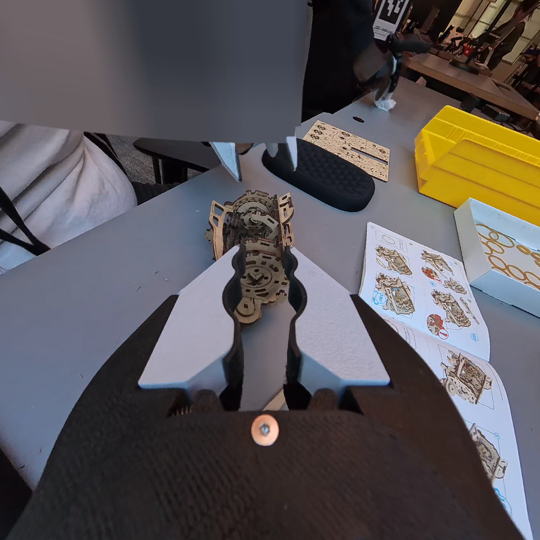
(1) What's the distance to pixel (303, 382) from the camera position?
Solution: 7.7 cm
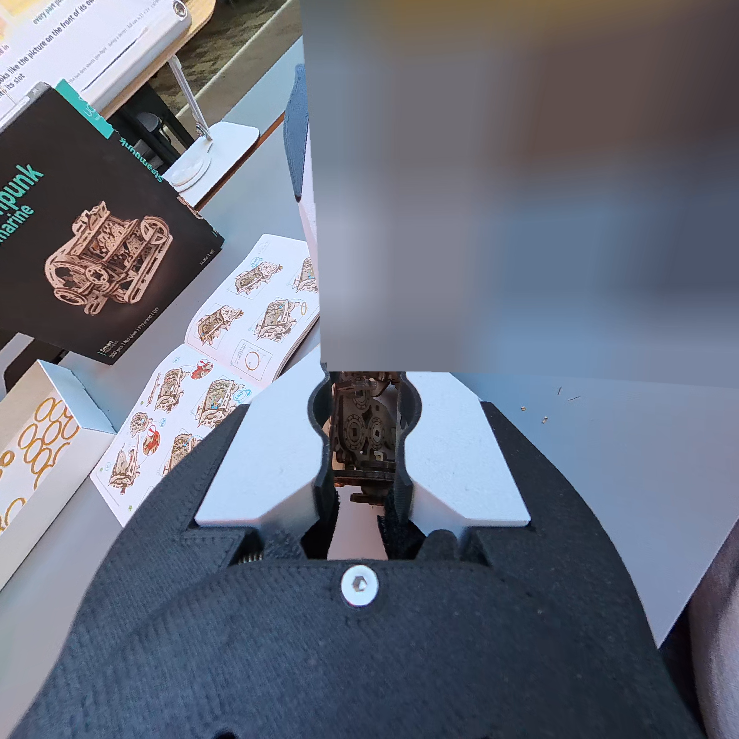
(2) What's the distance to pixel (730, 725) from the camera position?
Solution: 13.7 cm
